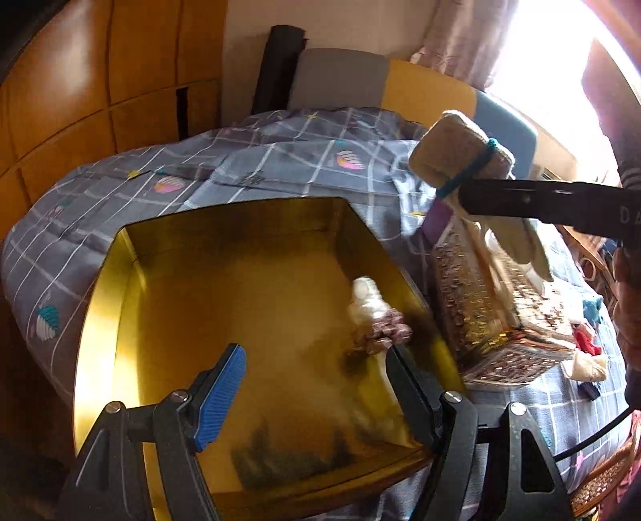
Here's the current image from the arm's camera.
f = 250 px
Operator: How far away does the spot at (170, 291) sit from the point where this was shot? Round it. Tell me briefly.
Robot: 23 cm, roughly.
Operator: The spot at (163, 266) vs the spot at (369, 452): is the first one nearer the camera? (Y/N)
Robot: N
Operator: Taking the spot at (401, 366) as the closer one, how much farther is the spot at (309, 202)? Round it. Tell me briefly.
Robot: 19 cm farther.
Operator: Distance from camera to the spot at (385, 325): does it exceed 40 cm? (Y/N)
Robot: N
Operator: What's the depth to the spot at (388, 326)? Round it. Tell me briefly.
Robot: Estimated at 18 cm.
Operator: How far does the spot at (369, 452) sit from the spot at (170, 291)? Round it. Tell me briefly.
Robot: ~24 cm
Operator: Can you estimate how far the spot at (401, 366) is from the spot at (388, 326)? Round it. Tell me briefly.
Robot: They're about 9 cm apart.
